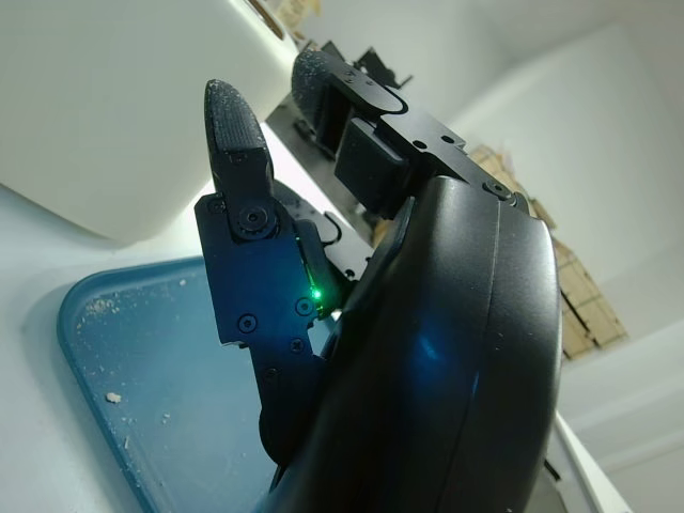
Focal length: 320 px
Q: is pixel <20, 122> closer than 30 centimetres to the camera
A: yes
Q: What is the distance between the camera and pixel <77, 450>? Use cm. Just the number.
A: 11.9
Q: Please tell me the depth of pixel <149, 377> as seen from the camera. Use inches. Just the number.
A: 6.0
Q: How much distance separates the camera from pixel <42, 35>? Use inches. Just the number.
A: 4.5
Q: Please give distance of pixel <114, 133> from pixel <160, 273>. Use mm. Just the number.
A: 80
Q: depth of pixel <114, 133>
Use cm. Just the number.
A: 14.1
